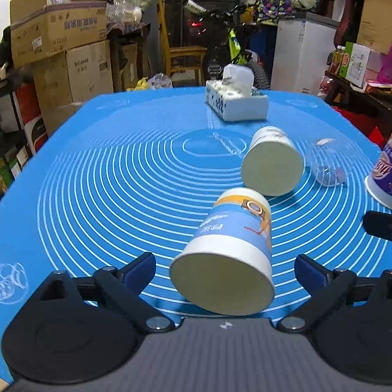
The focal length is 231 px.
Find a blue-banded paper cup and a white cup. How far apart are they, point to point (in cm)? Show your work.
Blue-banded paper cup: at (229, 249), depth: about 11.9 cm
White cup: at (272, 161), depth: about 23.5 cm
Offset in the image plane: about 8.1 cm
Depth offset = 23.5 - 11.9 = 11.6 cm
Total distance = sqrt(offset in the image plane^2 + depth offset^2) = sqrt(8.1^2 + 11.6^2) = 14.1 cm
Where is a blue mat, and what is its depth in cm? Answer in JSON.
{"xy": [103, 185], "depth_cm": 25.7}
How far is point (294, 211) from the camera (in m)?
0.24
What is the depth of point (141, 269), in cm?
11.8
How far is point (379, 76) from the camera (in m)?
0.71
